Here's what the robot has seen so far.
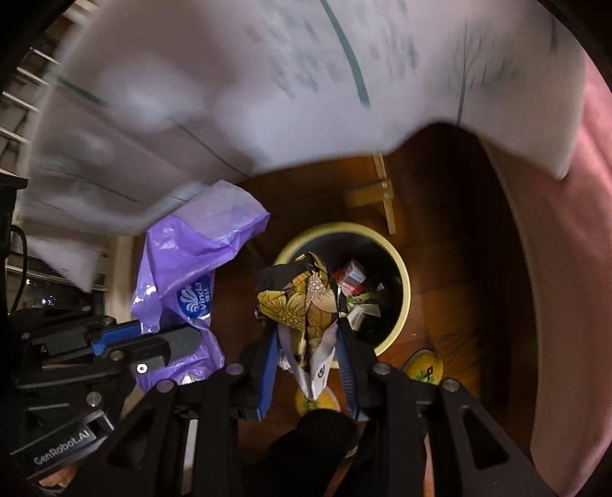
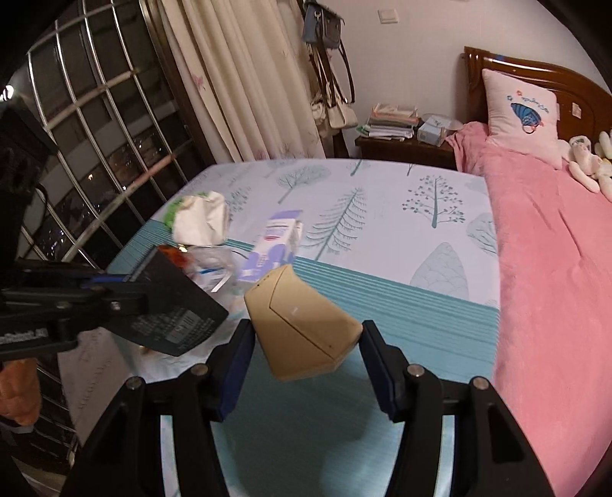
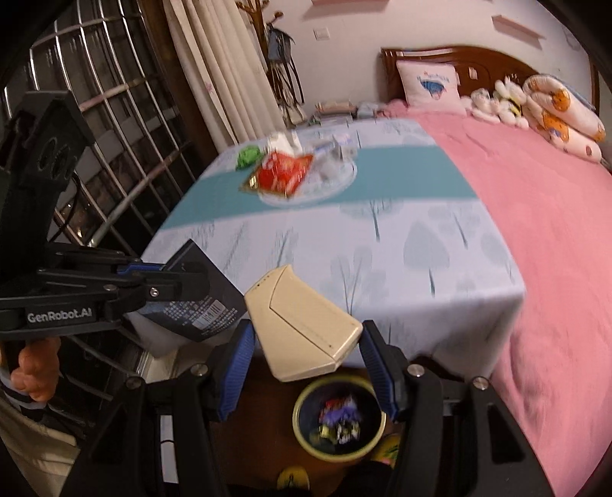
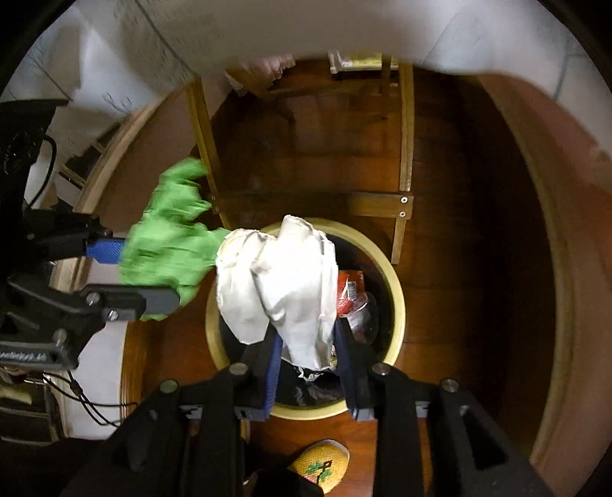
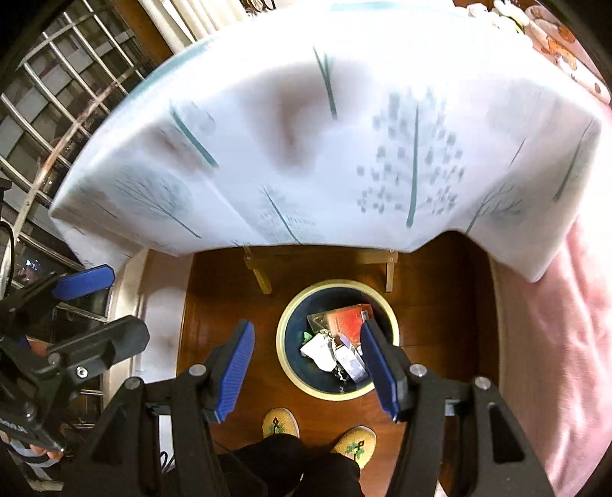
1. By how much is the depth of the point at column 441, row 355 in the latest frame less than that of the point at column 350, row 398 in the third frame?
0.097 m.
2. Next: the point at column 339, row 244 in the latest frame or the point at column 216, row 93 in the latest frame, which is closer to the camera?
The point at column 216, row 93 in the latest frame.
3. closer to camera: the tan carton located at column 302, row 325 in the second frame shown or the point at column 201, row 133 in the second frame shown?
The tan carton located at column 302, row 325 in the second frame shown.
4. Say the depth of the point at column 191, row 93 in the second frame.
About 0.522 m.
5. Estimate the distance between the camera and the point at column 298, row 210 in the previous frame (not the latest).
About 0.428 m.
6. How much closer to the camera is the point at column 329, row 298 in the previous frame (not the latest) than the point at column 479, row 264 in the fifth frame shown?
0.360 m.
